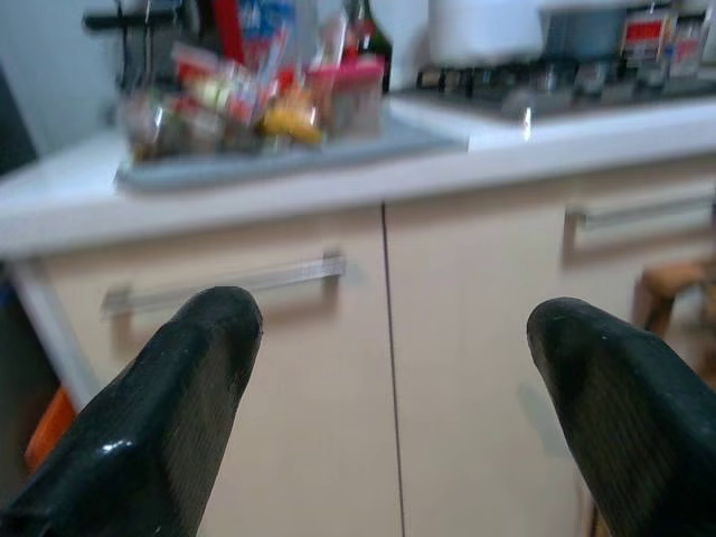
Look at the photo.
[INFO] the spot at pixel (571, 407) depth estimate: 8.6 cm
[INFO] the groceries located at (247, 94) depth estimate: 38.8 cm
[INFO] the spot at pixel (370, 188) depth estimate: 40.1 cm
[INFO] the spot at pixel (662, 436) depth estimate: 6.1 cm
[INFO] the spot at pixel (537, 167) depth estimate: 42.5 cm
